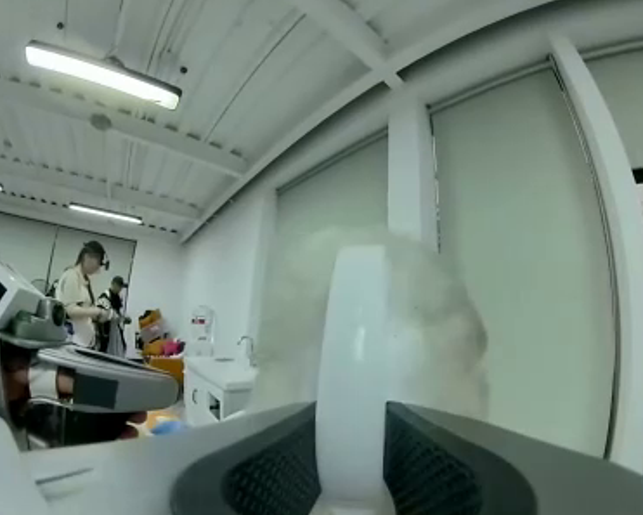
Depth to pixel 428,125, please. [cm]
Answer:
153.1 centimetres.
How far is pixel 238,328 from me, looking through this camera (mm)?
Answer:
2734 millimetres.
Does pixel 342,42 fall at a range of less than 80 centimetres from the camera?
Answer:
No.
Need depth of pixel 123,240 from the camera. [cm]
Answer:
532.1 centimetres.
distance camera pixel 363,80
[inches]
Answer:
63.7 inches.
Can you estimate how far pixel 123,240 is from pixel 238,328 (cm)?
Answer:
452.3 centimetres.
